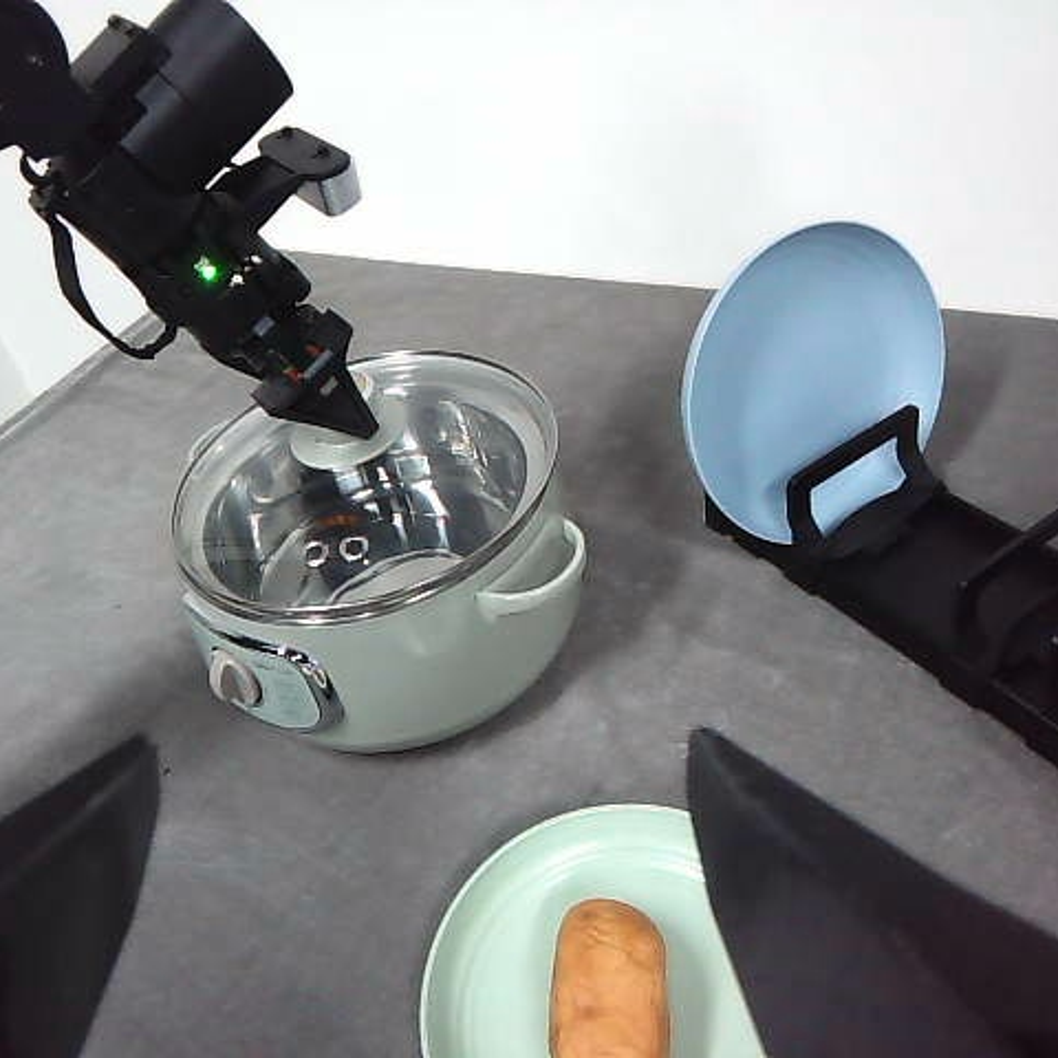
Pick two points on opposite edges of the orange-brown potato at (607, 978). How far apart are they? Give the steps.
Real span: about 4.9 cm
Edges: (554, 978), (664, 978)
Apparent span = 664 - 554 = 110 px
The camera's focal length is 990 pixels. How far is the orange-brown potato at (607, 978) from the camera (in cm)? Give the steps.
Distance = focal length * real span / apparent span = 990 * 4.9 / 110 = 44.1 cm
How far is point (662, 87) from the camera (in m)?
0.839
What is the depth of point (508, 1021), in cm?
48.0
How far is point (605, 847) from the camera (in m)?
0.528
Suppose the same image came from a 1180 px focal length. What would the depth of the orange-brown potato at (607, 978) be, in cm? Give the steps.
Distance = focal length * real span / apparent span = 1180 * 4.9 / 110 = 52.6 cm
